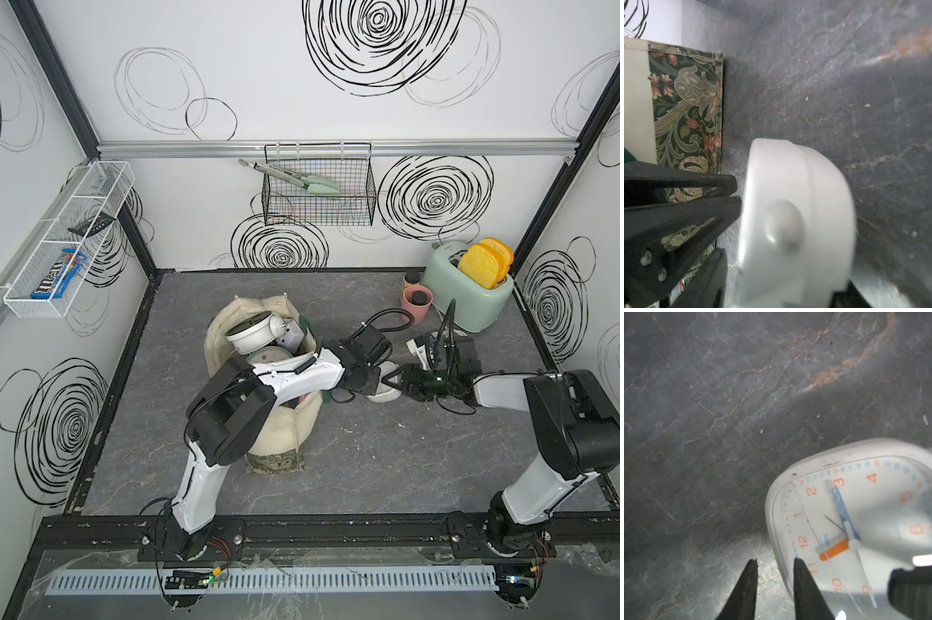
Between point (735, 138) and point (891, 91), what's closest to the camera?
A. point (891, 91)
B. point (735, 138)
A. point (891, 91)
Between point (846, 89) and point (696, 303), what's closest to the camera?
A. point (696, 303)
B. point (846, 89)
A. point (696, 303)
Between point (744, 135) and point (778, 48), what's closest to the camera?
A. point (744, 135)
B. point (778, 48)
B. point (778, 48)
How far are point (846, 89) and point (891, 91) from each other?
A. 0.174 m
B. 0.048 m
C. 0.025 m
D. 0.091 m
C. 0.025 m
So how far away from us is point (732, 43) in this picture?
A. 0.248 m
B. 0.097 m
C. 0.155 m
A. 0.248 m
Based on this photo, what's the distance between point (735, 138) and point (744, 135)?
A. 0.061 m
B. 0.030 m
B. 0.030 m
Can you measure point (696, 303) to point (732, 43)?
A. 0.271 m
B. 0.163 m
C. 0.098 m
A. 0.271 m
